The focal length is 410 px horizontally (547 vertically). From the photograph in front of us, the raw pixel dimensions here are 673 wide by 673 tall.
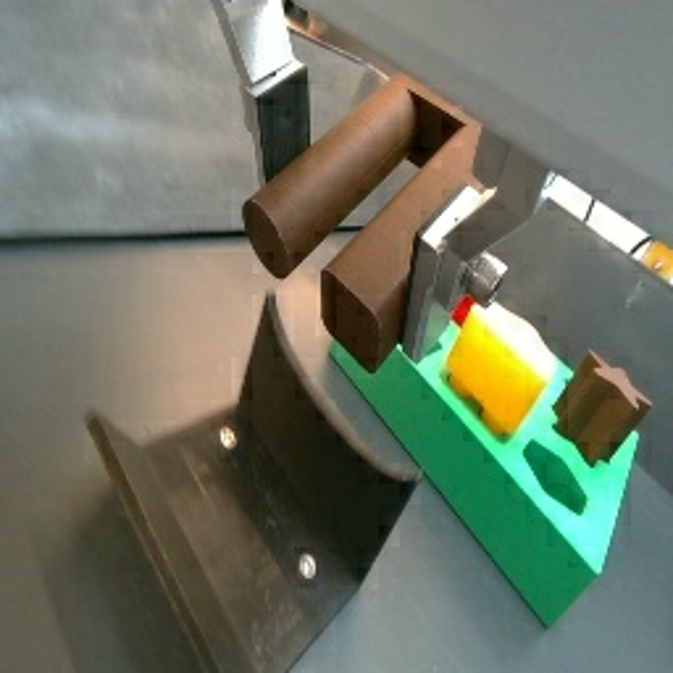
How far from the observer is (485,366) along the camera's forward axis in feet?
0.97

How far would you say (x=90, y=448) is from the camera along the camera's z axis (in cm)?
22.5

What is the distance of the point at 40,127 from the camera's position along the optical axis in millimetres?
315

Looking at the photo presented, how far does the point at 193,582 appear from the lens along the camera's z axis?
17.8 centimetres

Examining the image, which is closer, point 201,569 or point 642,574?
point 201,569

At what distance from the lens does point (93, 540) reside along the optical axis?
19.7 centimetres

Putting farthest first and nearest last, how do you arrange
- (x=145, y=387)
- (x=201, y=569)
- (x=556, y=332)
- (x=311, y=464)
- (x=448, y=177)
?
(x=556, y=332)
(x=145, y=387)
(x=311, y=464)
(x=201, y=569)
(x=448, y=177)

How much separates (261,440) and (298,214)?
0.15 m

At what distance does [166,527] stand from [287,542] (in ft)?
0.22

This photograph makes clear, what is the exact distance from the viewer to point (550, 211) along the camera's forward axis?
0.54 m

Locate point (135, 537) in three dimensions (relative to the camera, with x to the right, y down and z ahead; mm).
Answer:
(-97, 76, 205)

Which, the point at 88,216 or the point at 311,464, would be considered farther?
the point at 88,216

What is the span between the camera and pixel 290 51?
14.2cm

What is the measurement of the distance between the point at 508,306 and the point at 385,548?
39.3 centimetres

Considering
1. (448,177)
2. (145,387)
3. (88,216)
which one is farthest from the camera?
(88,216)

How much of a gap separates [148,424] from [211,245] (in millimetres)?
198

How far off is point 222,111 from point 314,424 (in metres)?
0.32

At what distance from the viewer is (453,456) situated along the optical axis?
1.002ft

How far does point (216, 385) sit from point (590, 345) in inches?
18.40

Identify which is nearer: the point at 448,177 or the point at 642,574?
the point at 448,177

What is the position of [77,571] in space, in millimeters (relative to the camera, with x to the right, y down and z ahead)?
(-115, 81, 185)

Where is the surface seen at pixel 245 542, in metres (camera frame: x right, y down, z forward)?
(-0.045, 0.083, 0.219)

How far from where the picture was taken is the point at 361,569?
0.23 meters
